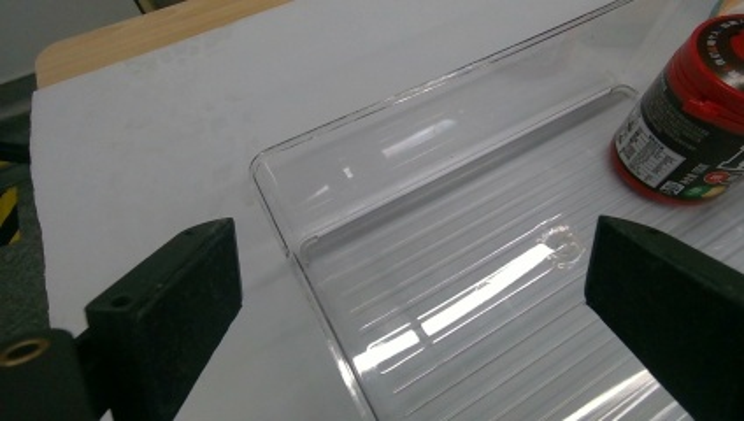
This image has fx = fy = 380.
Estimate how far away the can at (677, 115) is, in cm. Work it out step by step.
Actual span ≈ 7.9 cm
Edge pixels: (677, 49), (677, 202)
Apparent span = 202 - 49 = 153 px
Distance = focal length * actual span / apparent span = 380 * 7.9 / 153 = 19.6 cm
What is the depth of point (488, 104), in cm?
26.4
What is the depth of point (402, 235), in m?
0.214
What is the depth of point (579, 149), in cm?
24.0
